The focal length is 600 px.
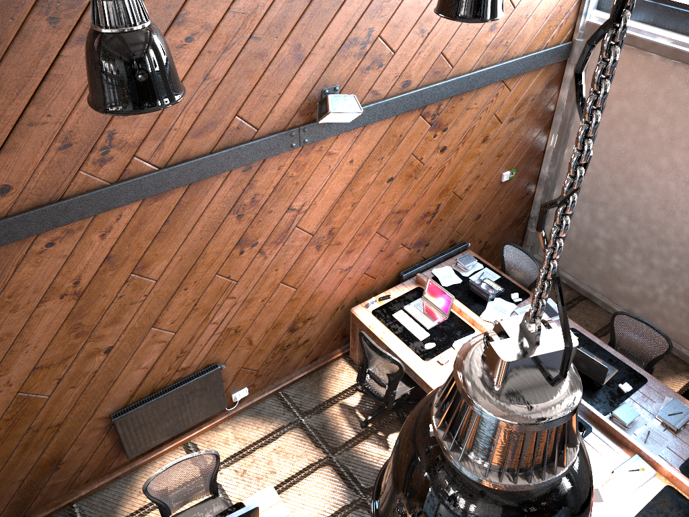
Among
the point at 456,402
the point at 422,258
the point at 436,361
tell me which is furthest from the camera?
the point at 422,258

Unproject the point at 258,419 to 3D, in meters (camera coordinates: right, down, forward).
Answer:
(-0.86, 1.62, 5.98)

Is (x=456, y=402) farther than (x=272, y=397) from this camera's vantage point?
No

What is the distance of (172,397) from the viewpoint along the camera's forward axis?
529 centimetres

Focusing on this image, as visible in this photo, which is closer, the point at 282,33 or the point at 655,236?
the point at 282,33

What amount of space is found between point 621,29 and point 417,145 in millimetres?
5135

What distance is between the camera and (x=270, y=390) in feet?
20.3

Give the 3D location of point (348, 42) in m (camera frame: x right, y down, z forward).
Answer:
(0.03, -1.65, 4.56)

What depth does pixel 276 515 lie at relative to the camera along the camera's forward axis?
444 centimetres

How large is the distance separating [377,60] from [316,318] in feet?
8.54

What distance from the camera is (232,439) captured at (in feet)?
19.0

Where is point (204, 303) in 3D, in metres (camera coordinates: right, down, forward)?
(-1.19, 0.38, 5.06)

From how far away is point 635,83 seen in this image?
19.5ft

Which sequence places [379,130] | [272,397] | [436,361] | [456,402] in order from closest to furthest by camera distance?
[456,402] → [379,130] → [436,361] → [272,397]

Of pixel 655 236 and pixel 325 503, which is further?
pixel 655 236

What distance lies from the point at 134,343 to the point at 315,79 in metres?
2.54

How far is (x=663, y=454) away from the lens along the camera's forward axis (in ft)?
15.9

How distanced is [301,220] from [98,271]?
1736 mm

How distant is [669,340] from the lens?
5431mm

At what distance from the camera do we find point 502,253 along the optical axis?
667 cm

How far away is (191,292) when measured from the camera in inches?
193

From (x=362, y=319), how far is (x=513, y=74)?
9.36 ft

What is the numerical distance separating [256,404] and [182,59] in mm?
3602
